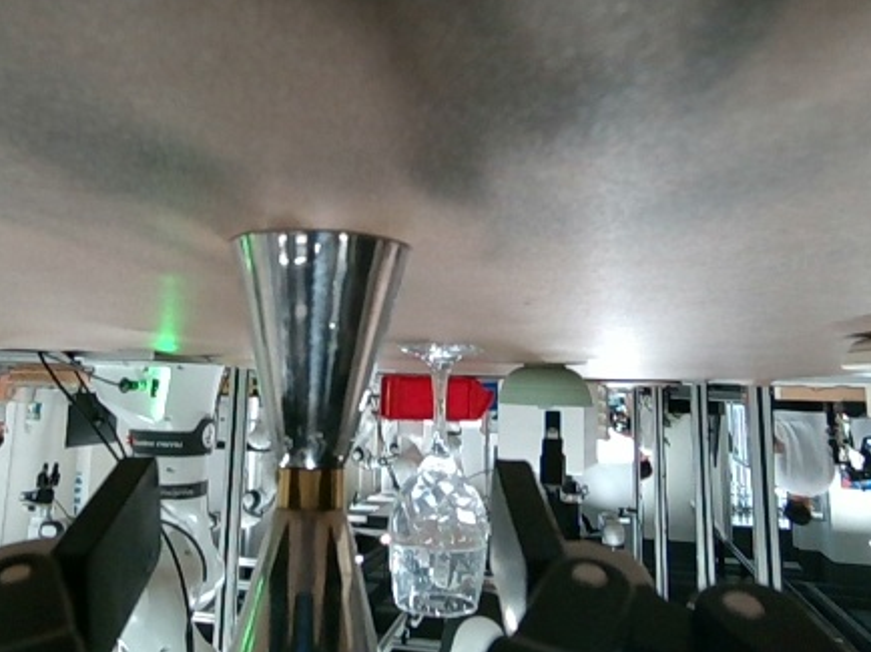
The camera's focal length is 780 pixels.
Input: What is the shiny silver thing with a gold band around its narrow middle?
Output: A jigger, for measuring drinks.
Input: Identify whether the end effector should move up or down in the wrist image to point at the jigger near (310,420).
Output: up
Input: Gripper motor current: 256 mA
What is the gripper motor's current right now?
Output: 256 mA.
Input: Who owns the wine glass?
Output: The photo can't tell me that.
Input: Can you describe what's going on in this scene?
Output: The view appears upside down, with a pale surface filling the top and several objects on it, including a shiny metal jigger, a clear stemmed glass, a red object and a green bowl-like object. Dark gripper fingers show at the bottom edge. Behind is a busy lab-like room with metal frames, a white robot arm and what look like people.
